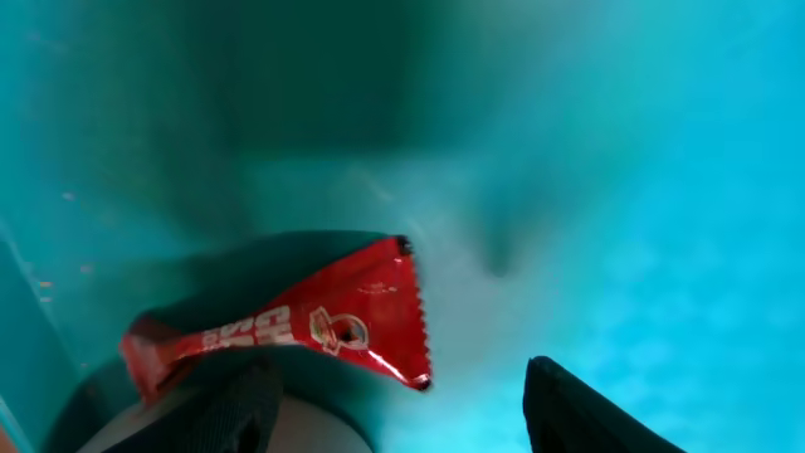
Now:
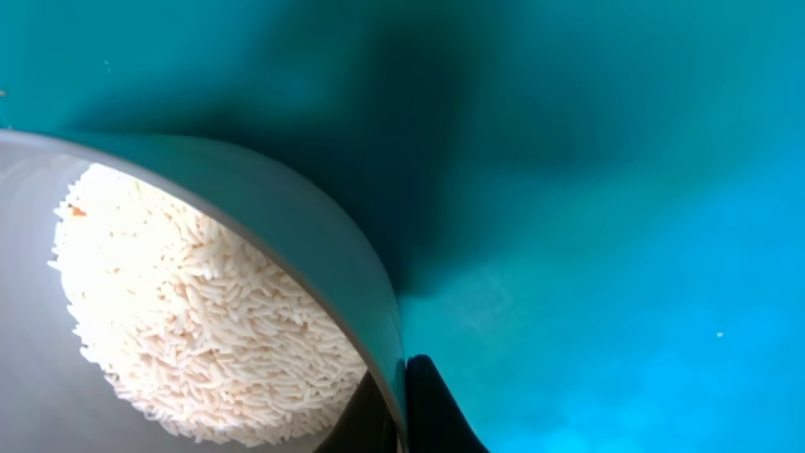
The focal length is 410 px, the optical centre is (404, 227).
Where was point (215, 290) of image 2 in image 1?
out of view
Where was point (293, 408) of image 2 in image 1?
out of view
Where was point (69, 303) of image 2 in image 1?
out of view
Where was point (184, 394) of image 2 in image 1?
out of view
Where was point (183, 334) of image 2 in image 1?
out of view
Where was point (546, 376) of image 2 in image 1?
out of view
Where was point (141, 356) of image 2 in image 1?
out of view
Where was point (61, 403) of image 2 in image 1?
out of view
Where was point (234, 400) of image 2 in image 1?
out of view
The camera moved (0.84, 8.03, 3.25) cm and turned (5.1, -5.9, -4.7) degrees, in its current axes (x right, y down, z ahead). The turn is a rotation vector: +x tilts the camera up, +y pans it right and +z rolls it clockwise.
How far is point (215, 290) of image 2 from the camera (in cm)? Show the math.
Same point in image 1: out of view, so can't triangulate
Depth by eye ≈ 10.6 cm
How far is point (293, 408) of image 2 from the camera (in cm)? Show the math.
Same point in image 1: out of view, so can't triangulate
Depth by eye ≈ 11.5 cm
